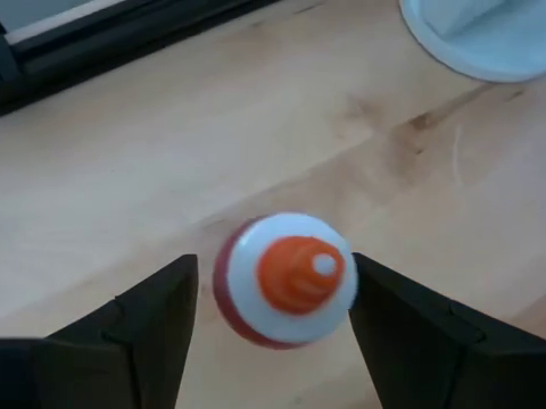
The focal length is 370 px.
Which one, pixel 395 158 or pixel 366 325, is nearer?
pixel 366 325

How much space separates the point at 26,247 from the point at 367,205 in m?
0.171

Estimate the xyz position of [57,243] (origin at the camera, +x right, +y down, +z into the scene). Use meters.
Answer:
(-0.106, 0.019, 0.171)

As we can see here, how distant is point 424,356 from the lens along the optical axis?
0.225ft

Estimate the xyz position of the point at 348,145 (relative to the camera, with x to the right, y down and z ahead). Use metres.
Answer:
(0.039, -0.031, 0.197)

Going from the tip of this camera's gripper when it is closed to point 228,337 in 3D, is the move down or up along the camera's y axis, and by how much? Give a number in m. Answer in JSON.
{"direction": "down", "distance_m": 0.042}

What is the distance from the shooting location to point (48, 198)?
17.6cm

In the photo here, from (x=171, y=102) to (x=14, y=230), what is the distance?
10.2 centimetres

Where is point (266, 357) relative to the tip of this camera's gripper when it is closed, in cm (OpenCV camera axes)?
(-0.3, 5.0, 5.9)

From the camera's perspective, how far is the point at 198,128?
0.191 meters

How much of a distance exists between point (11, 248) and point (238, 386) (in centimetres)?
12.7

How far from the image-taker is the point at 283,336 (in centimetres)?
7.9

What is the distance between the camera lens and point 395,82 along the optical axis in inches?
8.24

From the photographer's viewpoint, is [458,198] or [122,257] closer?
[122,257]

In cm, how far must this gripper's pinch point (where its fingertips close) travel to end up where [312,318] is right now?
3.1

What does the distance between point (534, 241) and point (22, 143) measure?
266 millimetres

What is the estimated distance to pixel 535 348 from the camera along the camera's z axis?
5.8cm

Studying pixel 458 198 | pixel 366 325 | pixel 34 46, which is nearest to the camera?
pixel 366 325

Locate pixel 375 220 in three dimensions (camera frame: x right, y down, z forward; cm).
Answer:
(5.1, 0.8, 19.0)

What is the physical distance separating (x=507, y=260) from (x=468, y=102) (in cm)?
8.6

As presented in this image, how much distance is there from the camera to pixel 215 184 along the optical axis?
0.186 meters

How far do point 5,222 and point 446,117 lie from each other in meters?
0.236

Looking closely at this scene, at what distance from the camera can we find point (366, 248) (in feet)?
0.609

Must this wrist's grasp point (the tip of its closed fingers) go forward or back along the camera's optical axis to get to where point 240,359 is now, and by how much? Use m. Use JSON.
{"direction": "forward", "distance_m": 0.057}

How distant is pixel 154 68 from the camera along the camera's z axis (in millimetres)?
197

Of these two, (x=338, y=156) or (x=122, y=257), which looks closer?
(x=122, y=257)

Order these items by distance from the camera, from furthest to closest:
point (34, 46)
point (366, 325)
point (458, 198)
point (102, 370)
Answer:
point (458, 198), point (34, 46), point (366, 325), point (102, 370)
